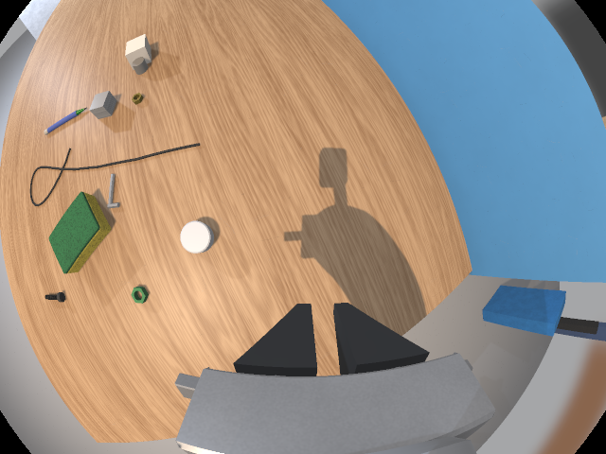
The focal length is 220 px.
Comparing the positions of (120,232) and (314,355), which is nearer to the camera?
(314,355)

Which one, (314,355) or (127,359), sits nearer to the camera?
(314,355)

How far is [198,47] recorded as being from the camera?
0.256 metres

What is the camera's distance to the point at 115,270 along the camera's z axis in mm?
210

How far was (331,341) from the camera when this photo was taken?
26.8 cm

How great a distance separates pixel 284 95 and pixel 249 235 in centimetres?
20.8

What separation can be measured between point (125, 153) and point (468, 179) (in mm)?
525

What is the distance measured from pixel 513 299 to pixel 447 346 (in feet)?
2.157

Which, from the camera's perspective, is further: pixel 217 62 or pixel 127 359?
pixel 217 62

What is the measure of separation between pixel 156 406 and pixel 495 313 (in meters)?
1.857

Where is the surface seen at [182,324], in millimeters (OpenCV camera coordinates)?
(-150, 122, 227)

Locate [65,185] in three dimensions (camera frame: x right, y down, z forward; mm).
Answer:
(-365, -63, 192)

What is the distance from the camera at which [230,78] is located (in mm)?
265

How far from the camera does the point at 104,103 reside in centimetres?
19.0

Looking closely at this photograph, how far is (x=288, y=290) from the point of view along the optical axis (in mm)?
261

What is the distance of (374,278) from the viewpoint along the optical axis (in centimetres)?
28.9

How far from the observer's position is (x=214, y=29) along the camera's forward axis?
10.39 inches
